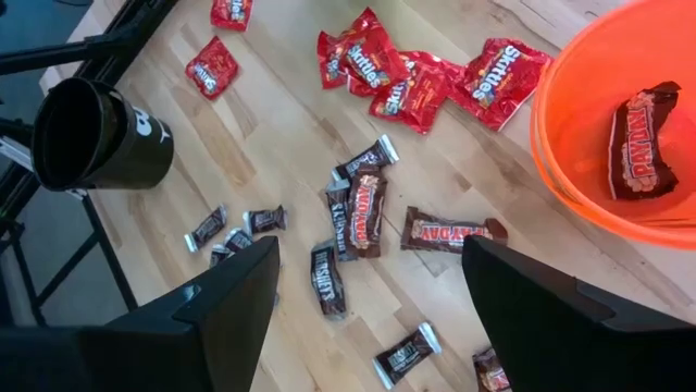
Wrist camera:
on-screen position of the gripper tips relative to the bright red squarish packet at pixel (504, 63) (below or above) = below
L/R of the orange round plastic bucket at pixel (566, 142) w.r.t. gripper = right
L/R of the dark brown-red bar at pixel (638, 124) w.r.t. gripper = right
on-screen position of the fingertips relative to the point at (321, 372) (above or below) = above
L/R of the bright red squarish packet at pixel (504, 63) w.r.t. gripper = right
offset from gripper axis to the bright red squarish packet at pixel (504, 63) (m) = 0.137 right; 0.054 up
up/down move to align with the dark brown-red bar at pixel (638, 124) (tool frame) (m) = 0.011 up
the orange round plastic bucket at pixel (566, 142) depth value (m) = 0.306
